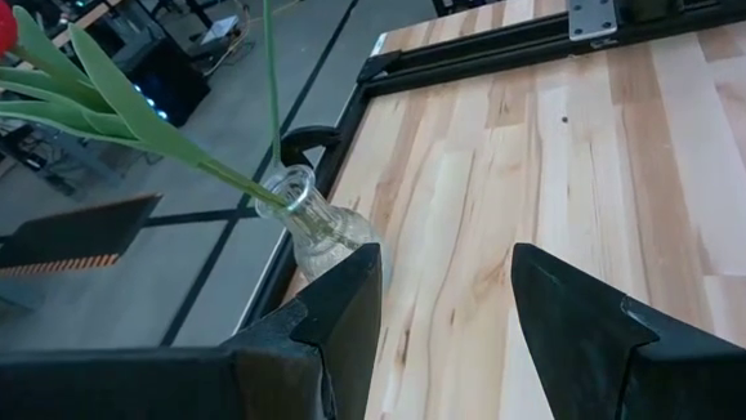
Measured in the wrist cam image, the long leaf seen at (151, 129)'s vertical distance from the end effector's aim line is one centimetre up.
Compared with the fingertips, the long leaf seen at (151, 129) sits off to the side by fifteen centimetres to the left.
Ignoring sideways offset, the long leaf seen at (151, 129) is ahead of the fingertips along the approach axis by thirteen centimetres.
